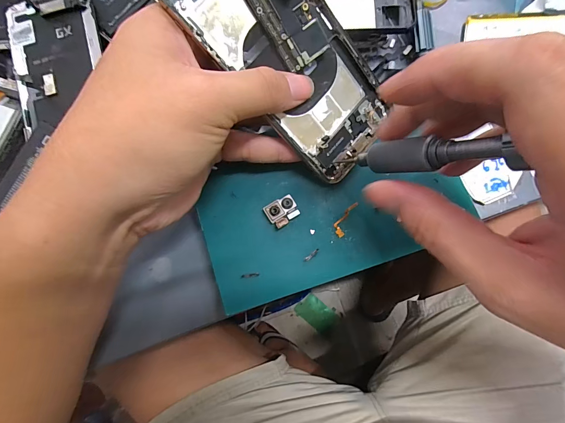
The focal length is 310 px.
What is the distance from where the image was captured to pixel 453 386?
38.4cm

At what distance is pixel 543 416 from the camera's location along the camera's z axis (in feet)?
1.191

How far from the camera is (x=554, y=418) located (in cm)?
36.4

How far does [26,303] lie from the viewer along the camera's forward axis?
132mm

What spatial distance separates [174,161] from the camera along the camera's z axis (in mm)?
128

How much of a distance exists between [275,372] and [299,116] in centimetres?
37.5

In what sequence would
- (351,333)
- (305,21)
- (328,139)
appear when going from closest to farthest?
(305,21)
(328,139)
(351,333)

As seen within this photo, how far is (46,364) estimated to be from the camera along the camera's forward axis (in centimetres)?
14.9

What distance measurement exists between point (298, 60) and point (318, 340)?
2.726 feet

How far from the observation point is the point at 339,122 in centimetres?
19.3

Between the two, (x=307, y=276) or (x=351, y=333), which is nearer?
(x=307, y=276)

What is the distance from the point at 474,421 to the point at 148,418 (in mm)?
388

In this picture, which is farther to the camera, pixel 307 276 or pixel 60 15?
pixel 60 15

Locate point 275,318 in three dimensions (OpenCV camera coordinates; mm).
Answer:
(-20, 307, 884)

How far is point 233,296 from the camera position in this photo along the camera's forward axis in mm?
183

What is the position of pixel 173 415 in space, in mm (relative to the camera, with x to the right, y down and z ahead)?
(-128, 239, 360)

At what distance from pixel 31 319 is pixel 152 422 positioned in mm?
310

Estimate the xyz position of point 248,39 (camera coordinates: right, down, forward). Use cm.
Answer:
(-1.8, -9.3, 16.5)

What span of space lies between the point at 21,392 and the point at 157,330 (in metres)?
0.070

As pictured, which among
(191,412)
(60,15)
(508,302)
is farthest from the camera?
(191,412)

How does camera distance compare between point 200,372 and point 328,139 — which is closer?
point 328,139

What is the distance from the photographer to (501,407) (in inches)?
14.36

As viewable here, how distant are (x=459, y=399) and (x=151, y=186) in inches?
17.24
